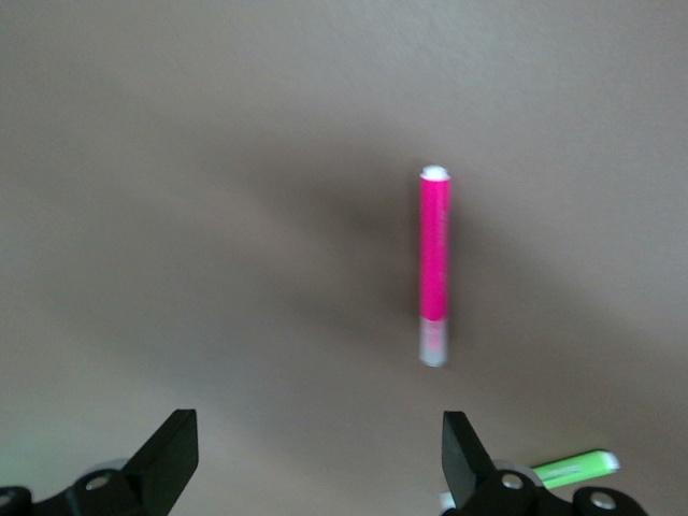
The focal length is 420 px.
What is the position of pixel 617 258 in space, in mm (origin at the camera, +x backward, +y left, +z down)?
(-251, -164, -3)

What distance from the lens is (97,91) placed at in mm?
248

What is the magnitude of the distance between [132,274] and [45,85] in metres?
0.127

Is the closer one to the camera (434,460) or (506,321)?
(506,321)

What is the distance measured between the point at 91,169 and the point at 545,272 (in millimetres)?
297

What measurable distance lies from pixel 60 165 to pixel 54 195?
0.023m

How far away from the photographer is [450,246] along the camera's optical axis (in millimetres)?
260

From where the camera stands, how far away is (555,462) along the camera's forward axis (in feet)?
1.023

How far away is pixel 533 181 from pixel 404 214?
0.250ft

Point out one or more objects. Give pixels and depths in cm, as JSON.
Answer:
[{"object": "pink marker", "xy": [433, 263], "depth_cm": 25.6}]

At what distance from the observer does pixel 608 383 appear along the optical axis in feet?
0.929

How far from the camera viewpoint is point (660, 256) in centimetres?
24.7

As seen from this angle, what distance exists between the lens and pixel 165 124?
0.823 ft

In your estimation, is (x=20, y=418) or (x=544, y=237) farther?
(x=20, y=418)

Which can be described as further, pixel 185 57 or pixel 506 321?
pixel 506 321

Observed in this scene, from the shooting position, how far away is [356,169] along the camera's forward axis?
249 mm

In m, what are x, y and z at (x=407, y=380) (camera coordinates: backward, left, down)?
(-0.301, -0.044, 0.085)

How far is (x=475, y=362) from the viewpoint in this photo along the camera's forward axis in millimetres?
289
